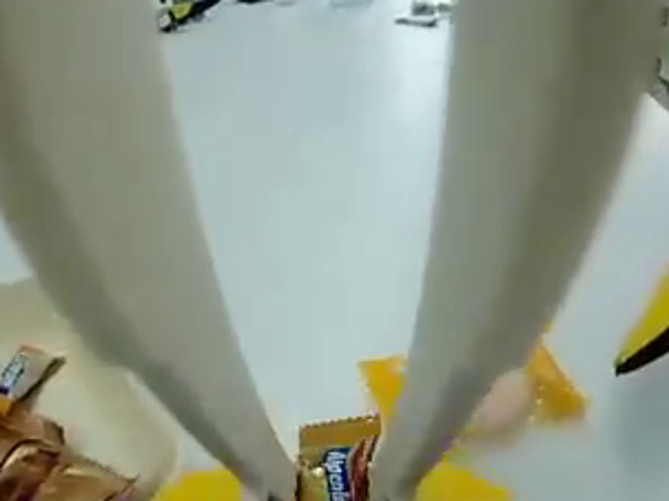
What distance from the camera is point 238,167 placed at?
32.0 cm

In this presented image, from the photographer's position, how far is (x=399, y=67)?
0.519m

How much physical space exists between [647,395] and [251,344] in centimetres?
16.8

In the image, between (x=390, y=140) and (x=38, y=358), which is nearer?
(x=38, y=358)

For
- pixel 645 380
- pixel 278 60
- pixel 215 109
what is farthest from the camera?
pixel 278 60

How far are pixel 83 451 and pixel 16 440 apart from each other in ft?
0.083

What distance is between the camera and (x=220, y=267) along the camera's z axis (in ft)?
0.755

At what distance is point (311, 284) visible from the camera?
0.716 ft

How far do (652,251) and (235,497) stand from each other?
255mm

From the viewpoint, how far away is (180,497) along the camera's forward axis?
0.086 m

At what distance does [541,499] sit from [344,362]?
0.092 m

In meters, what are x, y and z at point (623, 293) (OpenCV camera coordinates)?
(0.145, 0.021, 0.202)

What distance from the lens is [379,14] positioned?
85.7 centimetres

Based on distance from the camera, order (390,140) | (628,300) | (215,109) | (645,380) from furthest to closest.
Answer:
(215,109) > (390,140) > (628,300) > (645,380)

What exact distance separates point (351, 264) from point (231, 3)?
3.922 ft

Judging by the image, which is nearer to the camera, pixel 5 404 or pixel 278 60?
pixel 5 404

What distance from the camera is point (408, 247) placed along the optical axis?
238mm

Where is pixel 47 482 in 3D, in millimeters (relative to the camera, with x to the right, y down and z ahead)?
(-91, 73, 115)

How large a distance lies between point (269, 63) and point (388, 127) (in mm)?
264

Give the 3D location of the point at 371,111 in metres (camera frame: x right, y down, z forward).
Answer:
(0.032, -0.121, 0.397)

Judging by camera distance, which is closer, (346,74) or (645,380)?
(645,380)

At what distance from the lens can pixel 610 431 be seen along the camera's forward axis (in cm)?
14.4

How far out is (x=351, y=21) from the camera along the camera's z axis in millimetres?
795
